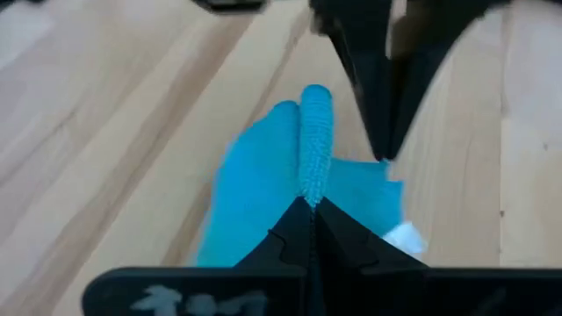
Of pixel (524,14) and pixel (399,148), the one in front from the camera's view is pixel (399,148).
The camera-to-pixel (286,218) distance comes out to 0.083 meters.
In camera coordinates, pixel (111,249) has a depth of 0.160 meters.
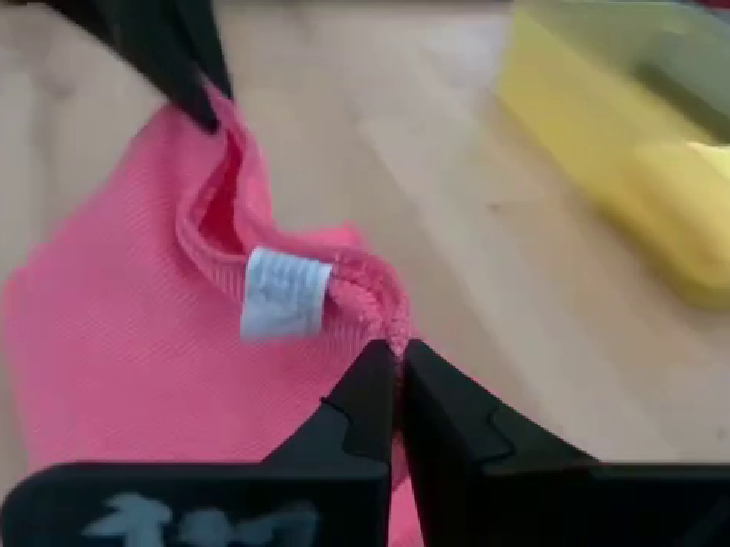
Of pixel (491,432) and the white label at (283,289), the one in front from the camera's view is pixel (491,432).
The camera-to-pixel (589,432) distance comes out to 0.215 meters.
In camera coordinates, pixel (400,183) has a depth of 0.305 meters.
